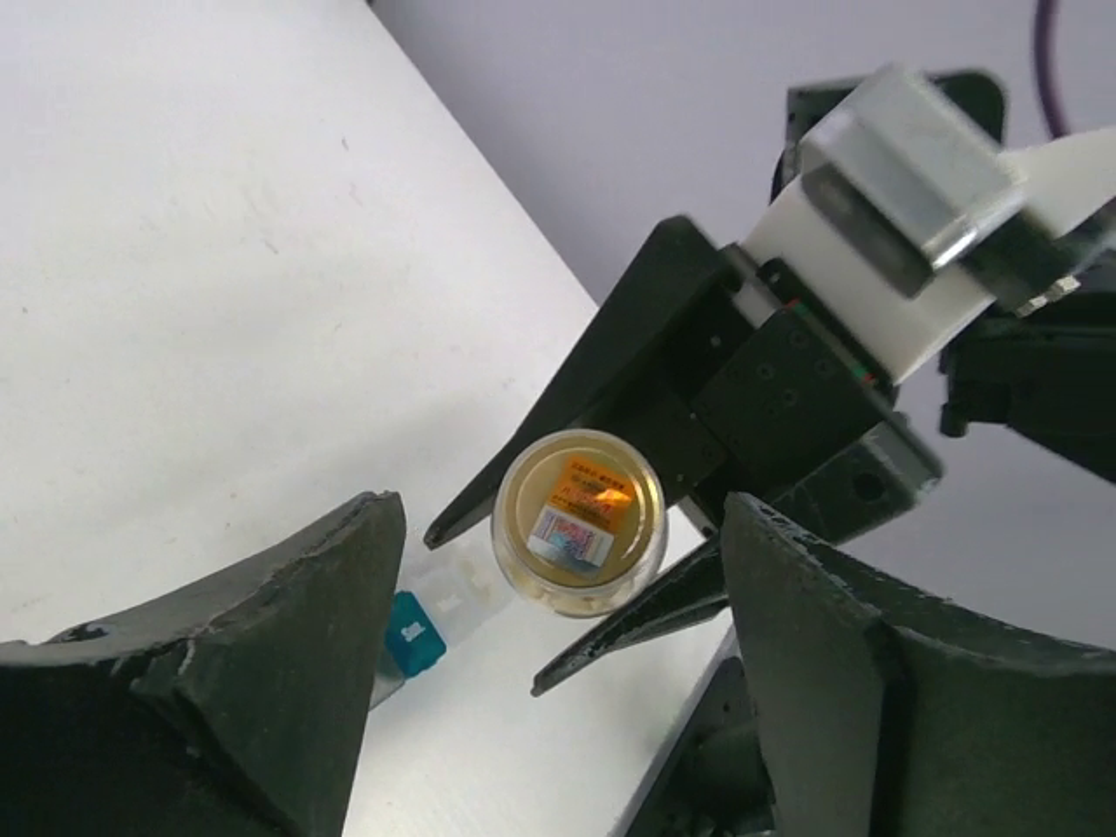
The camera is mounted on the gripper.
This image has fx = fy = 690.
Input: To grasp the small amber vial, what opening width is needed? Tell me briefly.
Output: Maybe 4.1 cm.
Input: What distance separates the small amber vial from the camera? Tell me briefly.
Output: That's 16.2 cm.
